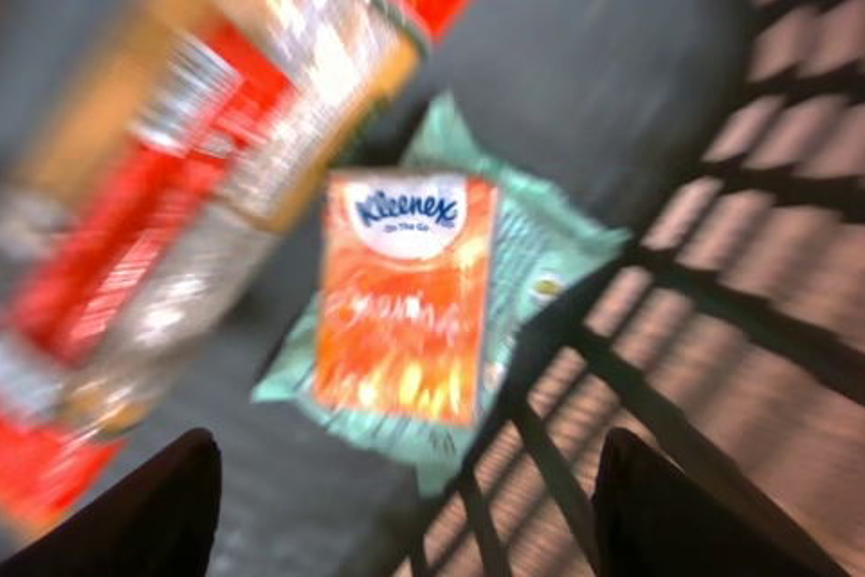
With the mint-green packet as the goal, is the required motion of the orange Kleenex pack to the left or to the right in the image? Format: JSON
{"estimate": "right"}
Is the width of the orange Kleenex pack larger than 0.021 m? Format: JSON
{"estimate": true}
